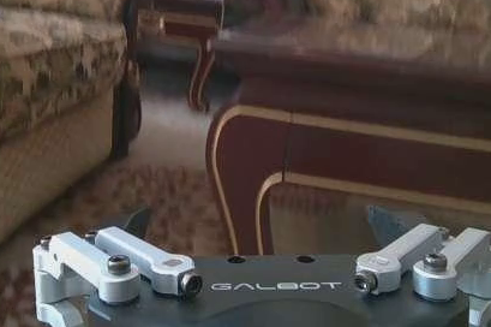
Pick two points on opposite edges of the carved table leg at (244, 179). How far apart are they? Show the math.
True size ≈ 10.2 cm
Edges: (210, 176), (276, 183)
Apparent size = √((276 - 210)² + (183 - 176)²) = 66 px
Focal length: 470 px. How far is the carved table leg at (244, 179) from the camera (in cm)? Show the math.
Depth = focal length × true size / apparent size = 470 × 10.2 / 66 = 72.6 cm
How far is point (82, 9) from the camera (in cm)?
125.8
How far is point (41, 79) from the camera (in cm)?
87.3
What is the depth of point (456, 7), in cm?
223.8
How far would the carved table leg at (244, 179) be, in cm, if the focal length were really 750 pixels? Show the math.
Depth = focal length × true size / apparent size = 750 × 10.2 / 66 = 115.9 cm
